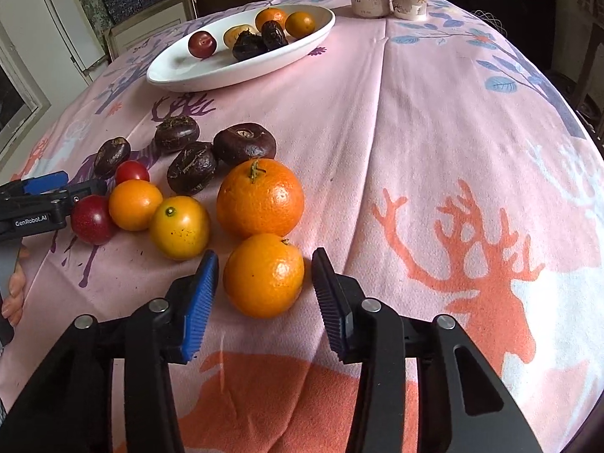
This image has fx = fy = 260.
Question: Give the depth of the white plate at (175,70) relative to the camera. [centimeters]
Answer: That's 33 cm.

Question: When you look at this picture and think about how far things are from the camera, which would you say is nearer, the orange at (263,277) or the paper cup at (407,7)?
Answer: The orange is nearer.

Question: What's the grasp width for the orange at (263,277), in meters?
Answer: Around 0.03 m across.

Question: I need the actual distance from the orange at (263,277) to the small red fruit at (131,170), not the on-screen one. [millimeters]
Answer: roughly 144 mm

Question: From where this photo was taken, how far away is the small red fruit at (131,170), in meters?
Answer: It's about 0.18 m away.

